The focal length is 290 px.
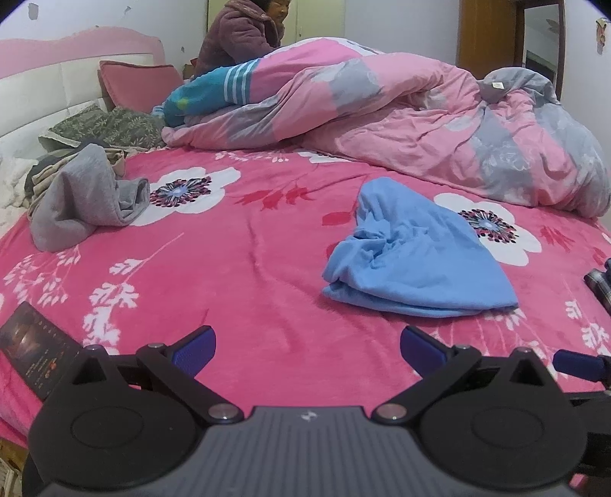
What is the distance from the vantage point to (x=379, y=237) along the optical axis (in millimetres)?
326

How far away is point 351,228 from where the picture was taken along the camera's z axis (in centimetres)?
41.7

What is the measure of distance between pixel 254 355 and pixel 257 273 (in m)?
0.110

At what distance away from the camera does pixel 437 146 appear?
590 millimetres

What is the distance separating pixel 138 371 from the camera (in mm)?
78

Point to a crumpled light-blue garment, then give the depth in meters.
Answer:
(416, 256), 0.286 meters

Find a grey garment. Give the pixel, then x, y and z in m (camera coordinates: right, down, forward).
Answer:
(80,202), at (-0.363, -0.095, 0.342)

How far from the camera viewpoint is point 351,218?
1.462 feet

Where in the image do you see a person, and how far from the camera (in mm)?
[244,34], 758 mm

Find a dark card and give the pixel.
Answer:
(36, 353)

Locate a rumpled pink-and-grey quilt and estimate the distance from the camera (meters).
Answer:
(420, 126), 0.640 meters

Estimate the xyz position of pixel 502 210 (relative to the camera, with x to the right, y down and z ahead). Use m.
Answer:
(0.433, -0.115, 0.520)

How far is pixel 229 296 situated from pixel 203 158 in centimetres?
52.2

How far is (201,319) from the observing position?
0.260 m

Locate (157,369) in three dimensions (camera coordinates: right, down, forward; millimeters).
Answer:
(-44, 32, 72)

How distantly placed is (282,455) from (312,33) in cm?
235.6

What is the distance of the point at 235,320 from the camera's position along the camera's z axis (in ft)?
0.860

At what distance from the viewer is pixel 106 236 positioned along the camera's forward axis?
14.95 inches

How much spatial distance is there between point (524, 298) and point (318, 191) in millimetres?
398

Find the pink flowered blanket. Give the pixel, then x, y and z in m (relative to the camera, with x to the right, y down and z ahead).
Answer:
(237, 267), at (-0.082, 0.007, 0.328)

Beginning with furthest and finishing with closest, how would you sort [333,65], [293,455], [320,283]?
[333,65], [320,283], [293,455]

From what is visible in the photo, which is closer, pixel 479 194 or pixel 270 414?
pixel 270 414

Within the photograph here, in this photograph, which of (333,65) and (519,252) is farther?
(333,65)
